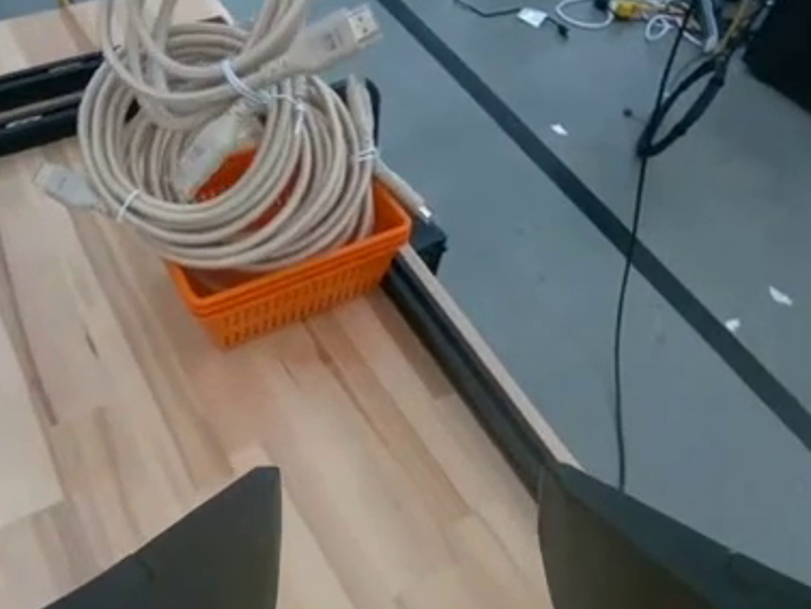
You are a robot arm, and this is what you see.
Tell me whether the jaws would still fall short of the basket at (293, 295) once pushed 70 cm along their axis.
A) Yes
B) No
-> B)
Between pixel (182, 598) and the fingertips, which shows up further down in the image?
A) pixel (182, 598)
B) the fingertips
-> A)
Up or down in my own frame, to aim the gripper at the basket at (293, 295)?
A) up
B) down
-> B)
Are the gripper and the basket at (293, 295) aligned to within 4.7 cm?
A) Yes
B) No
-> B)
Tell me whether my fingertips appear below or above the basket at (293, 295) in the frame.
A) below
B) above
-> A)
